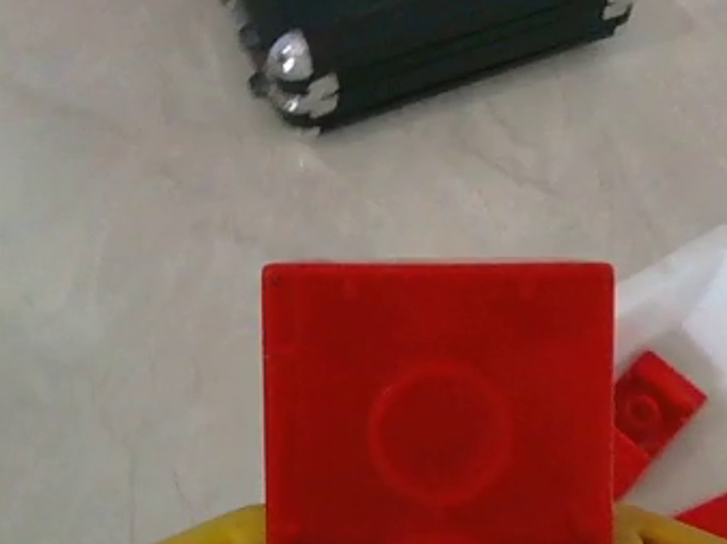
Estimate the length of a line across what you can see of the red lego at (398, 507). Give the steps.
Real size ≈ 2.9 cm
Edges: (266, 507), (612, 507)
Size in the image = 612 - 266 = 346 px
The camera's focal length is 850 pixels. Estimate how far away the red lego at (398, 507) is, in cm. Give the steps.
Distance = focal length × real size / size in the image = 850 × 2.9 / 346 = 7.1 cm
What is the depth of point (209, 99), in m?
0.451
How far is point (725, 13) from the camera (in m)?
0.514
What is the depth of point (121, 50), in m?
0.468
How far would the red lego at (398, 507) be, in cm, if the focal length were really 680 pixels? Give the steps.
Distance = focal length × real size / size in the image = 680 × 2.9 / 346 = 5.7 cm
